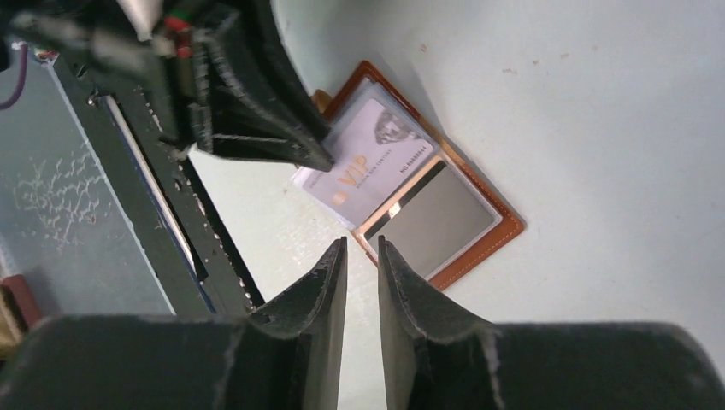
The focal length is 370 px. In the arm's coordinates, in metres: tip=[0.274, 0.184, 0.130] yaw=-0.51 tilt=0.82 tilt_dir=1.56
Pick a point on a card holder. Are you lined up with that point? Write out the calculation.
Card holder: at (446, 166)
Going straight down, the gripper lands at: (440, 200)
Error right in the picture ≈ 0.003 m
Error up in the picture ≈ 0.023 m
Picture right, in the arm's axes = (cos(yaw), sin(yaw)) = (cos(-0.51), sin(-0.51)) = (0.873, -0.488)
Picture up, in the arm's axes = (-sin(yaw), cos(yaw)) = (0.488, 0.873)
Move = error right × picture right + error up × picture up = 0.003 × (0.873, -0.488) + 0.023 × (0.488, 0.873) = (0.014, 0.019) m
Goal = tip + move = (0.274, 0.184) + (0.014, 0.019) = (0.288, 0.203) m
Length of the move = √(0.014² + 0.019²) = 0.024 m
Lined up (within 0.02 m)? 0.024 ≥ 0.02, so no
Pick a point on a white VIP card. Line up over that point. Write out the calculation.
White VIP card: at (379, 144)
Going straight down, the gripper lands at: (440, 200)
Error right in the picture ≈ -0.042 m
Error up in the picture ≈ 0.037 m
Picture right, in the arm's axes = (cos(yaw), sin(yaw)) = (cos(-0.51), sin(-0.51)) = (0.873, -0.488)
Picture up, in the arm's axes = (-sin(yaw), cos(yaw)) = (0.488, 0.873)
Move = error right × picture right + error up × picture up = -0.042 × (0.873, -0.488) + 0.037 × (0.488, 0.873) = (-0.019, 0.053) m
Goal = tip + move = (0.274, 0.184) + (-0.019, 0.053) = (0.255, 0.237) m
Length of the move = √((-0.019)² + 0.053²) = 0.056 m
Lined up to begin with (within 0.02 m)? 0.056 ≥ 0.02, so no
